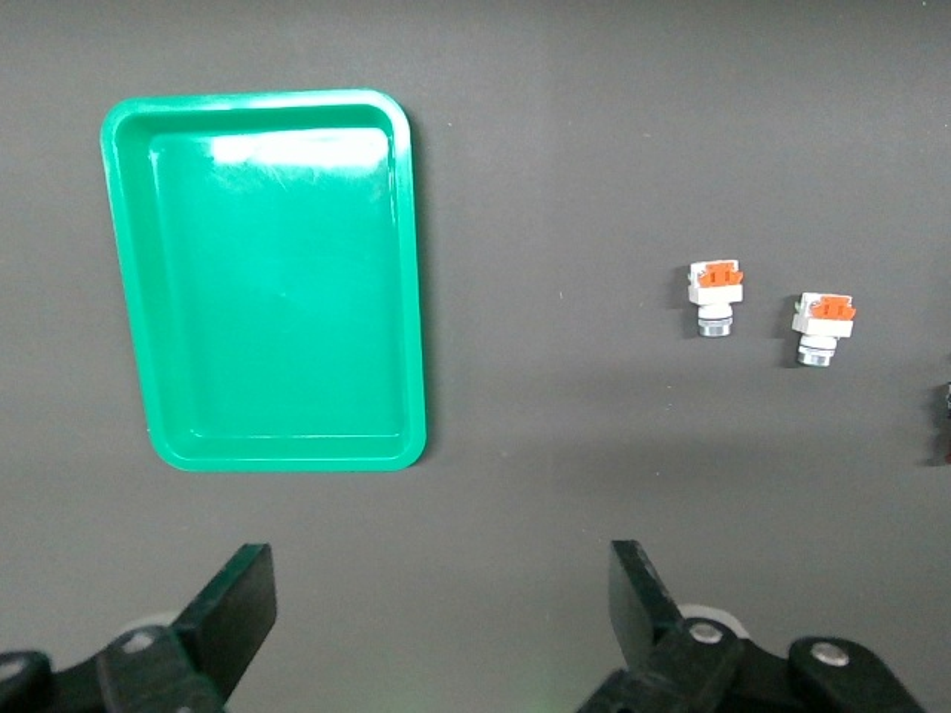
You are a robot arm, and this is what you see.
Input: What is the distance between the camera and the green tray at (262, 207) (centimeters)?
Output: 51 centimeters
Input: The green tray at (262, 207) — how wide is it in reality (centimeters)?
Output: 26 centimeters
